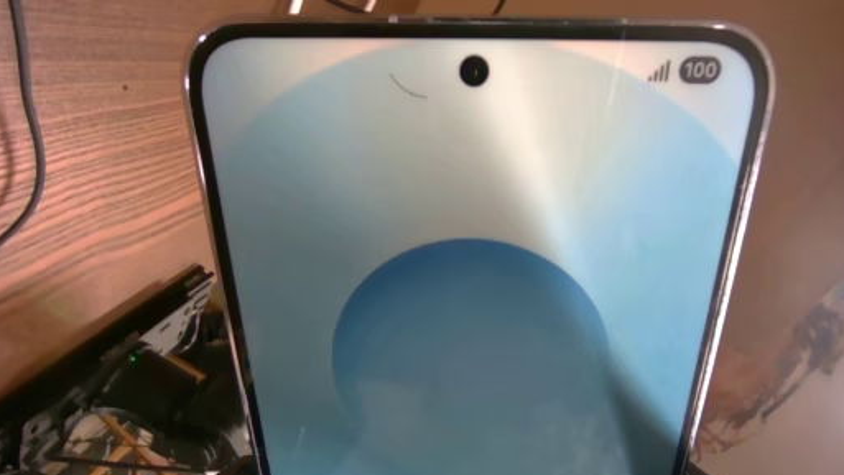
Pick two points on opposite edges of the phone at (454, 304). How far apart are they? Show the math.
Physical size ≈ 7.1 cm
Opposite edges: (227, 304), (724, 304)
Size in pixels = 724 - 227 = 497 px
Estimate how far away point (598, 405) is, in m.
0.083
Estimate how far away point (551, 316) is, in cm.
7.7
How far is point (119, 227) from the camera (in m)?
0.404
